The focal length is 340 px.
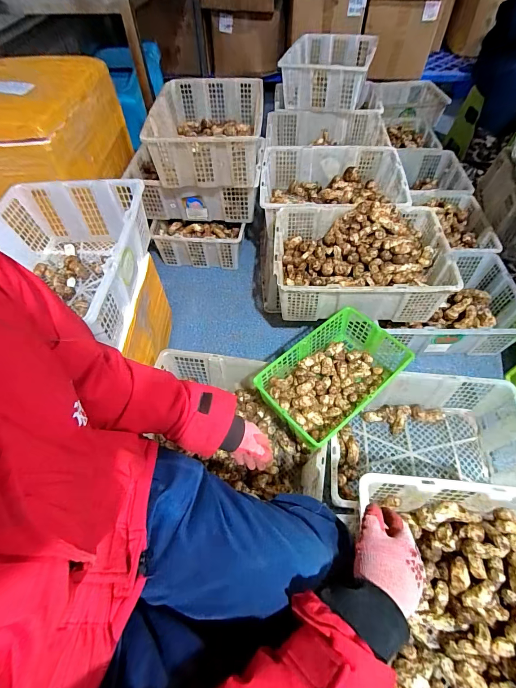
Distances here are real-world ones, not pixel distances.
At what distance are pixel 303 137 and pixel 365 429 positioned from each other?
1.292m

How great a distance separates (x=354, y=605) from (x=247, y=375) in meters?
0.661

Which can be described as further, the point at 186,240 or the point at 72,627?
the point at 186,240

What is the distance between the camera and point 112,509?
13.84 inches

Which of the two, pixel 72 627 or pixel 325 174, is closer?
pixel 72 627

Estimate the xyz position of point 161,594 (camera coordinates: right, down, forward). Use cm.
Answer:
(-11.2, 29.1, 39.0)

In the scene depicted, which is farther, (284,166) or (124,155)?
(284,166)

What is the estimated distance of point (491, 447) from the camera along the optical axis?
2.936 feet

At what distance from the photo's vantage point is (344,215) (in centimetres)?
101.3

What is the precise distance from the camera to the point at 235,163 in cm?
102.8

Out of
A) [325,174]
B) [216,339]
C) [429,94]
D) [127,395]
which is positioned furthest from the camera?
[429,94]

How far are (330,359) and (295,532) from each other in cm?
51.1

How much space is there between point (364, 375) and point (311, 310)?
0.230 meters

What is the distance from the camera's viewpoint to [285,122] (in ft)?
4.768

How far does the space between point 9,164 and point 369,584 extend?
1136 millimetres

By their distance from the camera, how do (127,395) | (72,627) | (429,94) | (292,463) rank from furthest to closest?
(429,94) → (292,463) → (127,395) → (72,627)

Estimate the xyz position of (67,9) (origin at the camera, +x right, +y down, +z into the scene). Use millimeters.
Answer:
(-651, -1144, 1146)

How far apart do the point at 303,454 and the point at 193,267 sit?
2.722 ft

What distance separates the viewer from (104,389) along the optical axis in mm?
417

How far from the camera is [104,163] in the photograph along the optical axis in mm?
1106

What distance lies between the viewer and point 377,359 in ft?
2.914

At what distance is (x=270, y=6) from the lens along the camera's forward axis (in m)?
1.905

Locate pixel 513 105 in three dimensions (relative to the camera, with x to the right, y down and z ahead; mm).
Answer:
(1025, -956, 1343)
